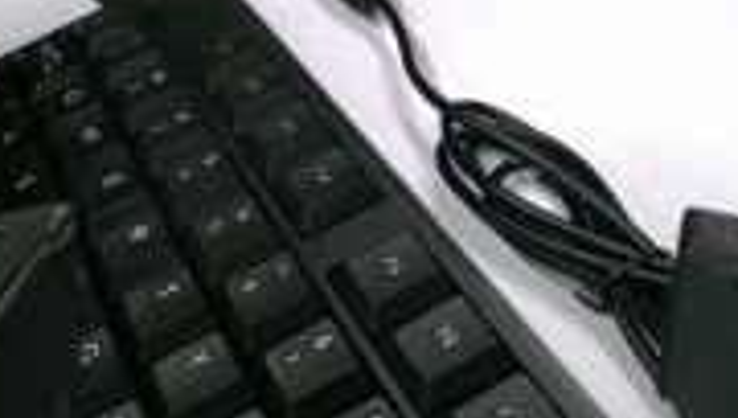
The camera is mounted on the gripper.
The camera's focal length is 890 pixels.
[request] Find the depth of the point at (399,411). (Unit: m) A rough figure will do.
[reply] 0.15 metres.
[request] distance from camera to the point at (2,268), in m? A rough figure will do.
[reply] 0.07 metres.
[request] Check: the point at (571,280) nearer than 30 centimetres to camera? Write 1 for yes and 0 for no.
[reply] 1
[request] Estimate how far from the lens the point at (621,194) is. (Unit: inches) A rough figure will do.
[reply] 8 inches.
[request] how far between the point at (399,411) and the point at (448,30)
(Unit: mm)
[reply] 131 millimetres.
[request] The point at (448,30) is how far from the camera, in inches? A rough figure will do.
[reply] 10 inches.
